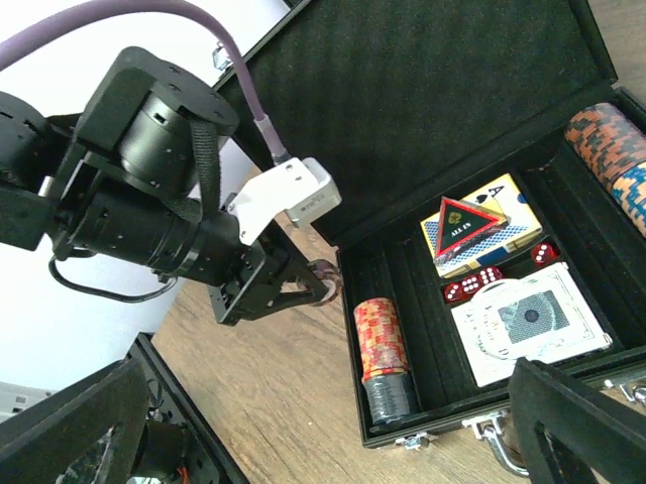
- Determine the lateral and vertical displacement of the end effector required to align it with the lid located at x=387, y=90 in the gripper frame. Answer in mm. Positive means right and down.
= 53, -46
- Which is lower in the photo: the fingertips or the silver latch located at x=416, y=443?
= the silver latch located at x=416, y=443
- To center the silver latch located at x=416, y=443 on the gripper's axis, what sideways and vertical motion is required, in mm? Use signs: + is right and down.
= 68, 189
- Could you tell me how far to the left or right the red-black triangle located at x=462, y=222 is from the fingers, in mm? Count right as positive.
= 119
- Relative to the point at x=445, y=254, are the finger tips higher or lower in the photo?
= lower
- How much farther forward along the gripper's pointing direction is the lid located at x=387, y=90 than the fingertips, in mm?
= 300
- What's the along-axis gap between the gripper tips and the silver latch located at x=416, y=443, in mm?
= 130
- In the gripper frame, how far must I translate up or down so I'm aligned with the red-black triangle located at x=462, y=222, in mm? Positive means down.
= 59
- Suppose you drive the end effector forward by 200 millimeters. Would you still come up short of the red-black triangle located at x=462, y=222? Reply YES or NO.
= YES
